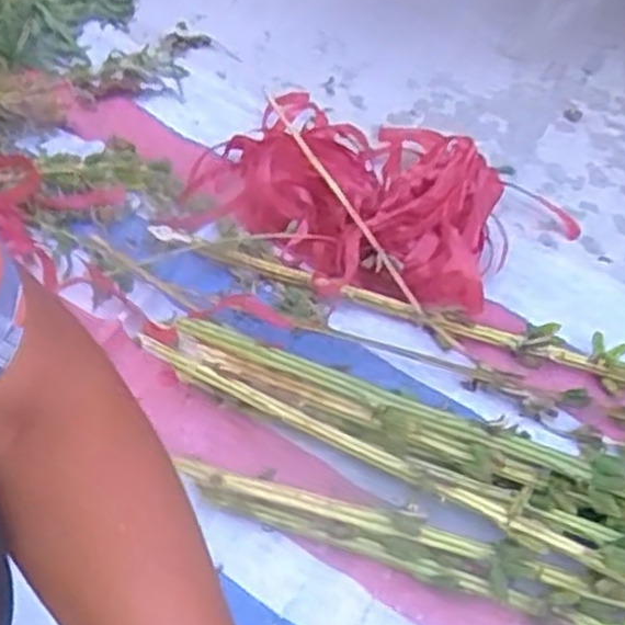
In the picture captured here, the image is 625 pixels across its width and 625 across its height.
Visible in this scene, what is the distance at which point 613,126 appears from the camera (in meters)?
1.179

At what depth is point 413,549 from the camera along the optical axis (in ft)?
2.232

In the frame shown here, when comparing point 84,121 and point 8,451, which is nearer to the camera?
point 8,451

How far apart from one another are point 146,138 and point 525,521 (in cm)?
60.8

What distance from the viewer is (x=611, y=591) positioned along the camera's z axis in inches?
26.21

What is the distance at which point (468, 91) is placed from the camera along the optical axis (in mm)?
1150

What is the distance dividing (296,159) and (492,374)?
0.293 metres

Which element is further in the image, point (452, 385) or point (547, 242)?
point (547, 242)

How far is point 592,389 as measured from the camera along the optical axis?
83.4 cm

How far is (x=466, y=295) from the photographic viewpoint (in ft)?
2.862

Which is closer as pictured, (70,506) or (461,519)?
(70,506)

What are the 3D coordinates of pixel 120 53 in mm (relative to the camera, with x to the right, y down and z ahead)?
(-241, -318, 1058)

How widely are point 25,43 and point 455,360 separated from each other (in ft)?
2.140

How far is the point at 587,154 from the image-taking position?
1.128m

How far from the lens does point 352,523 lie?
0.685m

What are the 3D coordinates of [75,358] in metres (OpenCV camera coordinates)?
(-0.095, 0.018, 0.327)

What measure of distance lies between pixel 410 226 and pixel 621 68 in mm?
622

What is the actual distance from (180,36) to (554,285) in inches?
22.53

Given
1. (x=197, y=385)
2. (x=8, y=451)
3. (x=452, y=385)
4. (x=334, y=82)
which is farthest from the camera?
(x=334, y=82)

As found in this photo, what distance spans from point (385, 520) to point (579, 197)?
1.857 feet

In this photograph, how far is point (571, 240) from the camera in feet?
3.269

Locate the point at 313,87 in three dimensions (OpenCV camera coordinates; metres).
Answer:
(-0.001, -0.285, 1.104)

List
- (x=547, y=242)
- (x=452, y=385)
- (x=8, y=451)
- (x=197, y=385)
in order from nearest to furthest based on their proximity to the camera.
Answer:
(x=8, y=451)
(x=197, y=385)
(x=452, y=385)
(x=547, y=242)
